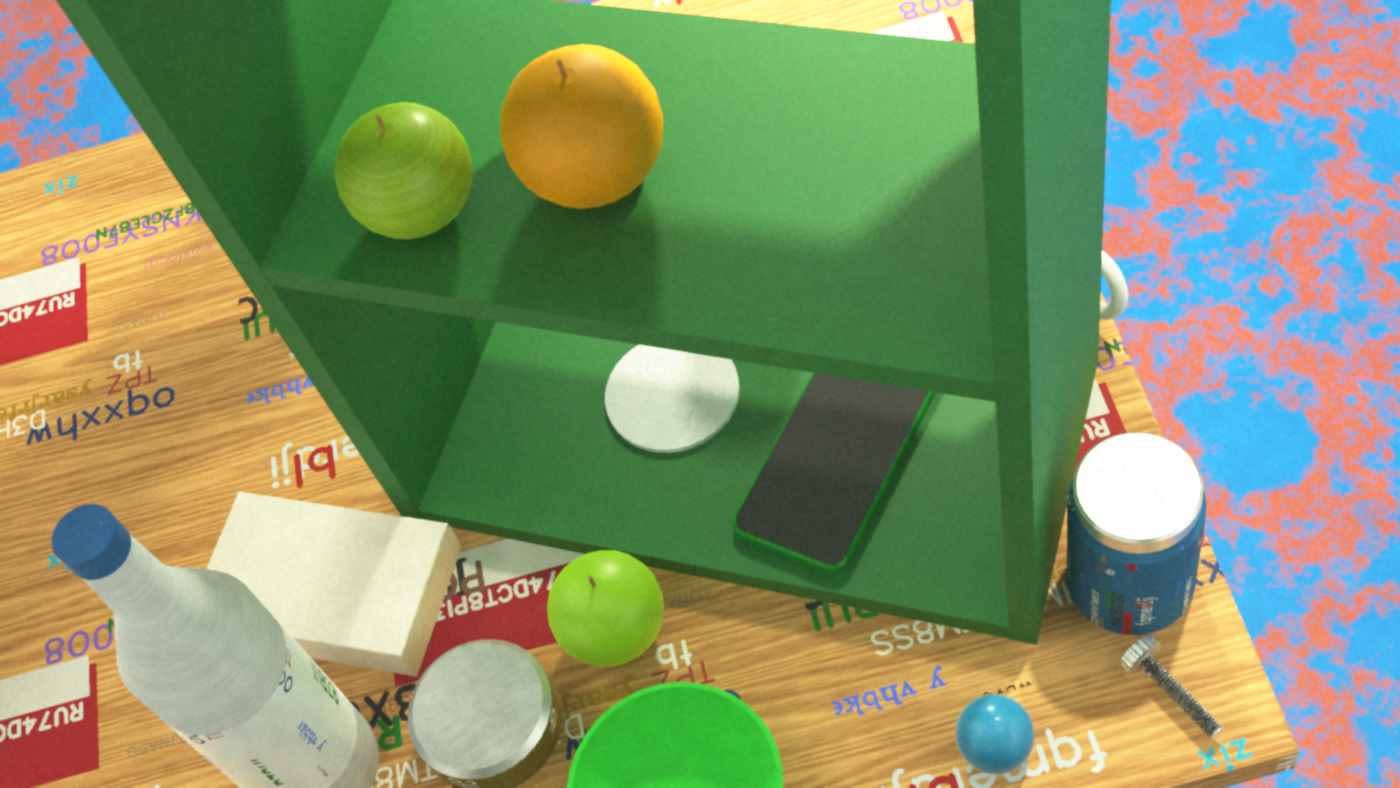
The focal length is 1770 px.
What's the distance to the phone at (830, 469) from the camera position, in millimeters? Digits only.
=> 1064
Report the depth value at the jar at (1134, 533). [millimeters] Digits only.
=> 908
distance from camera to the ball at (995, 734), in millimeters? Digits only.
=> 943
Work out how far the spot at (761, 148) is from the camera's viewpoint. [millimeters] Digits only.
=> 875
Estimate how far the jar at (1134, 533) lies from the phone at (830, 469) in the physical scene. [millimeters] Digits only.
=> 214
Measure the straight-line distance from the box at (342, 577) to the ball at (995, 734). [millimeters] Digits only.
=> 403
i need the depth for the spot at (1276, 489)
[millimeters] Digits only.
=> 1988
